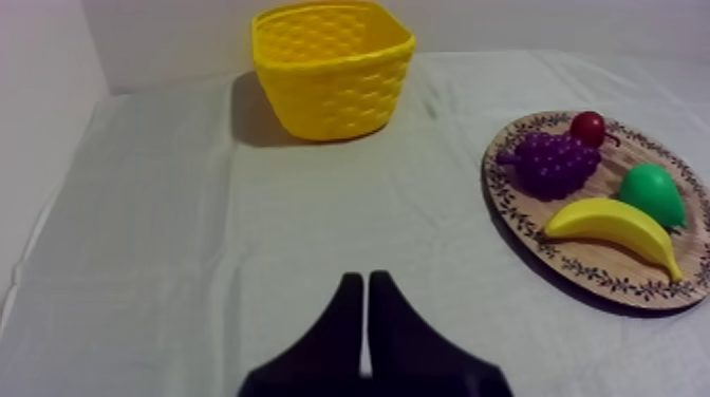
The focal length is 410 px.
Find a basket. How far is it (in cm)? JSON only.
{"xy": [334, 48], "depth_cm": 62.1}
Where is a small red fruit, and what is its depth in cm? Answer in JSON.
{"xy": [587, 130], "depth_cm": 44.6}
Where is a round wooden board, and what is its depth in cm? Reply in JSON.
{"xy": [597, 265], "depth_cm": 33.3}
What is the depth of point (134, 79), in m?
0.634
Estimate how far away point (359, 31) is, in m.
0.599
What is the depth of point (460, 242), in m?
0.374
